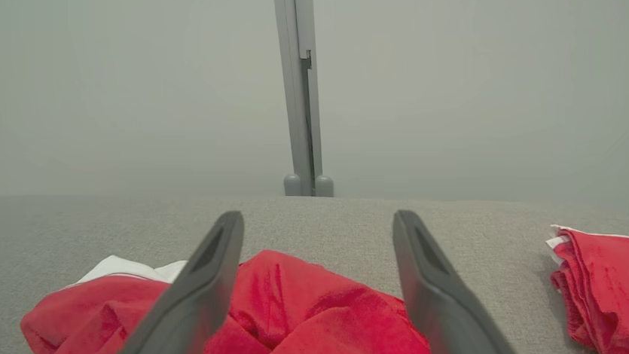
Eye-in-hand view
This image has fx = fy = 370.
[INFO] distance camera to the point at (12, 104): 86.6 centimetres
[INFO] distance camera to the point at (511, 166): 74.2 centimetres
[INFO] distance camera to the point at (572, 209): 45.2 centimetres
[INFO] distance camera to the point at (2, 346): 29.1 centimetres
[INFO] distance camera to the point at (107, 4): 72.4 centimetres
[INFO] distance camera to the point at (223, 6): 69.4 centimetres
